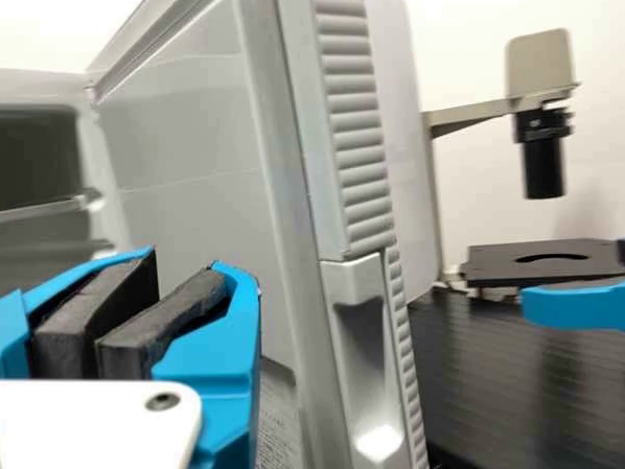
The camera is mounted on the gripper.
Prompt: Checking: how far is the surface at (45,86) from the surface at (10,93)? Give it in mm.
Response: Around 24 mm, point to point.

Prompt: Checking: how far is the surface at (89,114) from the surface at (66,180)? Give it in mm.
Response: Around 54 mm, point to point.

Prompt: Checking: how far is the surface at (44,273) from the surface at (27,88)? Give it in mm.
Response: Around 133 mm, point to point.

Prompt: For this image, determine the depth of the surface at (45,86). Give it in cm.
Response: Roughly 33.8 cm.

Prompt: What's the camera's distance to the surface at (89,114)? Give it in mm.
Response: That's 365 mm.

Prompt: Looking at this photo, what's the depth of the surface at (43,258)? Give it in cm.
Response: 34.7 cm.

